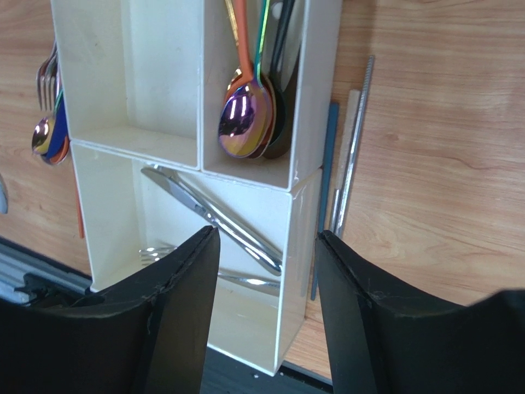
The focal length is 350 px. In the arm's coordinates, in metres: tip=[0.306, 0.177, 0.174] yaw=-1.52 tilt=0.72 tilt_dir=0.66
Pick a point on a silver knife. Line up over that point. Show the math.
Silver knife: pixel (267, 255)
Spot straight below the gripper: (354, 163)
Offset right in the image ≈ -0.080 m
Offset up in the image ≈ -0.100 m
Image right, in the arm's axes = (cos(yaw), sin(yaw)) = (cos(-1.52), sin(-1.52)) = (0.051, -0.999)
Image up, in the arm's axes = (-sin(yaw), cos(yaw)) = (0.999, 0.051)
Move = offset right × image right + offset up × image up = -0.080 × (0.051, -0.999) + (-0.100) × (0.999, 0.051) = (-0.104, 0.075) m
Goal = tip + move = (0.306, 0.177) + (-0.104, 0.075) = (0.202, 0.252) m
Distance to move = √((-0.104)² + 0.075²) = 0.128 m
Already lined up (within 0.02 m)? 0.128 ≥ 0.02, so no
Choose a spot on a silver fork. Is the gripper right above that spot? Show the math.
Silver fork: pixel (264, 285)
Spot straight below the gripper: (354, 163)
Offset right in the image ≈ -0.084 m
Offset up in the image ≈ -0.135 m
Image right, in the arm's axes = (cos(yaw), sin(yaw)) = (cos(-1.52), sin(-1.52)) = (0.051, -0.999)
Image up, in the arm's axes = (-sin(yaw), cos(yaw)) = (0.999, 0.051)
Move = offset right × image right + offset up × image up = -0.084 × (0.051, -0.999) + (-0.135) × (0.999, 0.051) = (-0.139, 0.077) m
Goal = tip + move = (0.306, 0.177) + (-0.139, 0.077) = (0.167, 0.254) m
Distance to move = √((-0.139)² + 0.077²) = 0.159 m
Lined up (within 0.02 m)? 0.159 ≥ 0.02, so no
